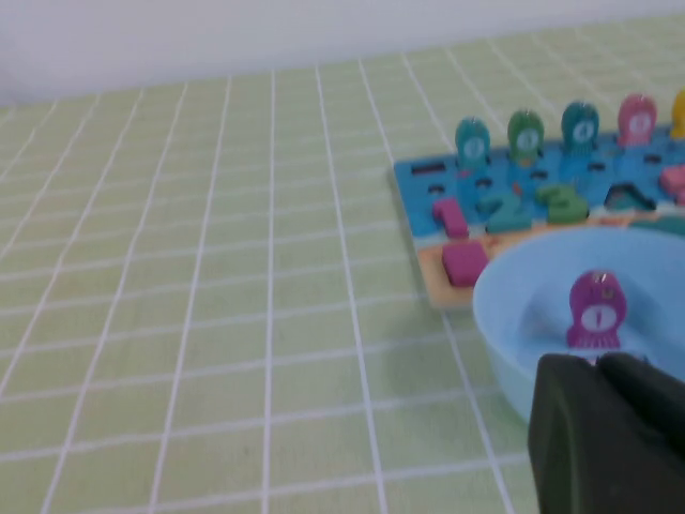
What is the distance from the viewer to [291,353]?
0.365 m

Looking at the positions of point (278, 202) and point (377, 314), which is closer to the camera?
point (377, 314)

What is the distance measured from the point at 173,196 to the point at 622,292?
369 mm

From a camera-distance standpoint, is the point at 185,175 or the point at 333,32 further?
the point at 333,32

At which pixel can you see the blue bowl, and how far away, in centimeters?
(514, 322), 33.7 centimeters

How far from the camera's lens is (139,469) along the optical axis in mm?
312

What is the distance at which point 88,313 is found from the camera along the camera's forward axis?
42.2 centimetres

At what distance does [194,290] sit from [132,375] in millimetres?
79

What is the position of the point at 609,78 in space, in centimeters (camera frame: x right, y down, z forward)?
(25.5, -17.8, 63.3)

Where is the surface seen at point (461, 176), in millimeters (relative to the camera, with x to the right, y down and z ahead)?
(91, -68, 507)

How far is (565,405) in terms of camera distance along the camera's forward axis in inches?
3.77

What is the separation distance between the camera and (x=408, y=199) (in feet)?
1.598

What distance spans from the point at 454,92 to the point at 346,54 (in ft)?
0.542

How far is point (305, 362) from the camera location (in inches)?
14.07

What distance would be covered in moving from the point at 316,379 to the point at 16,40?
1.988 ft

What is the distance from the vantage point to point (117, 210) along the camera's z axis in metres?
0.540

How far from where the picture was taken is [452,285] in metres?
0.385
